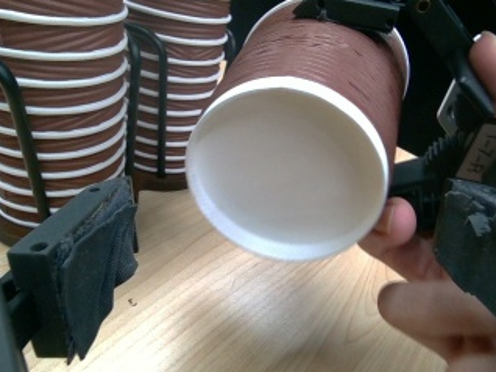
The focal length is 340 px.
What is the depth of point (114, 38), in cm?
18.4
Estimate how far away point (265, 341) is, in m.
0.205
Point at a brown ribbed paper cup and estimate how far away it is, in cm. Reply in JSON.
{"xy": [290, 149], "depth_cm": 9.5}
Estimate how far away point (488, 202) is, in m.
0.078
